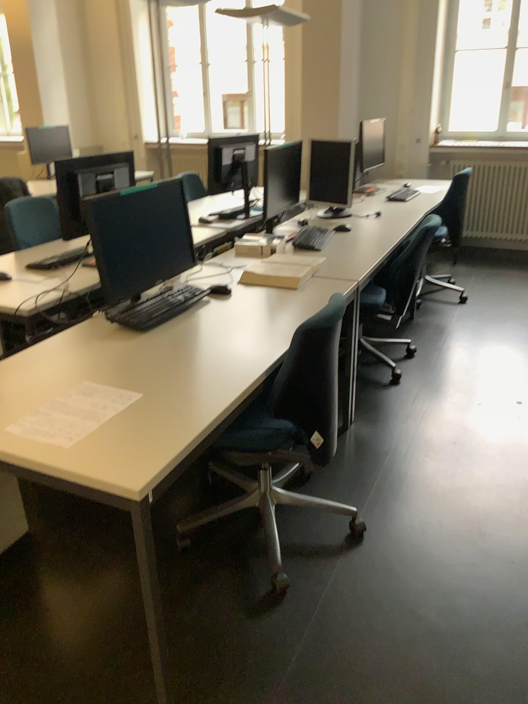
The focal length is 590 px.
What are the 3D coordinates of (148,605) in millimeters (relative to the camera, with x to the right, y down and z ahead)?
(-282, 644, 1446)

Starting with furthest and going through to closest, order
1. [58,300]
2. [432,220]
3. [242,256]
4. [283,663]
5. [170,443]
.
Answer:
[432,220], [242,256], [58,300], [283,663], [170,443]

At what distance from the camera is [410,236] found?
11.3 feet

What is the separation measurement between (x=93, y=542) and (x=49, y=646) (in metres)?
0.44

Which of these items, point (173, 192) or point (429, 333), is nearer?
point (173, 192)

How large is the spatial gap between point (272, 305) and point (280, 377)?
2.13 feet

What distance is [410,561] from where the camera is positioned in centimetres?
203

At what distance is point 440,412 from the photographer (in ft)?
9.82

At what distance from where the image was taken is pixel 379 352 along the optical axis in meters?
3.60

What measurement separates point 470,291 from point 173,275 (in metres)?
3.23

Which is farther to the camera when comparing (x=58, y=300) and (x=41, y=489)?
(x=58, y=300)

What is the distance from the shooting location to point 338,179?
12.9 ft

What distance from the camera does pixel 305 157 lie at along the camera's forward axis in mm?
3818

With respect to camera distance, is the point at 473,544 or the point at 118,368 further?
the point at 473,544

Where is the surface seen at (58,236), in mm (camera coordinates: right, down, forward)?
(-1271, -668, 3629)

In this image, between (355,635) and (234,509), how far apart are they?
0.60 metres

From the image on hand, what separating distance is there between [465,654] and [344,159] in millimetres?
3115

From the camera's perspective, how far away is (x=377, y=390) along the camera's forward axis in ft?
10.6

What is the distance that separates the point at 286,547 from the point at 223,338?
2.58ft

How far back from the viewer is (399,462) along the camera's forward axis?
8.50ft

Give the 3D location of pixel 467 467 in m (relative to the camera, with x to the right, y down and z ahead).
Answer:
(0.89, 0.53, 2.54)

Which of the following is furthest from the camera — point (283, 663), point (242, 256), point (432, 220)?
point (432, 220)

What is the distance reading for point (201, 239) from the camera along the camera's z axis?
144 inches
